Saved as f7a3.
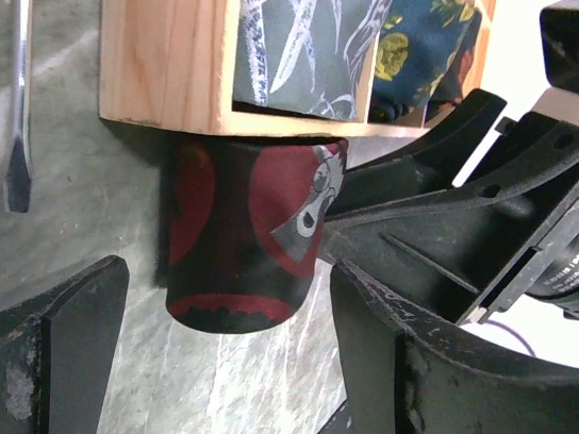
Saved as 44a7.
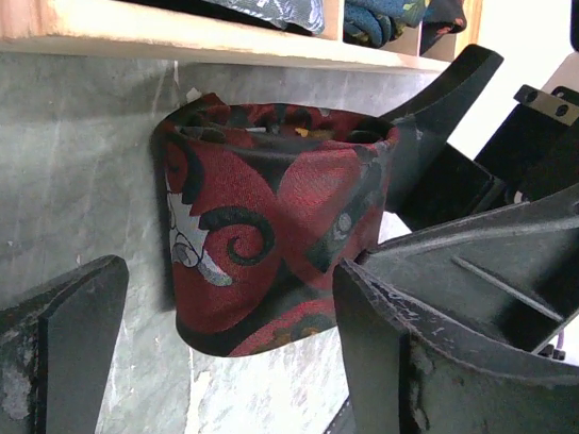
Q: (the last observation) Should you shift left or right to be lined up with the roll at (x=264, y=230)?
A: right
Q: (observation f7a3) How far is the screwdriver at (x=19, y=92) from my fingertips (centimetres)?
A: 7.8
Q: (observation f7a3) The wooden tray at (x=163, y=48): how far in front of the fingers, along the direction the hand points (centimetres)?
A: 3.8
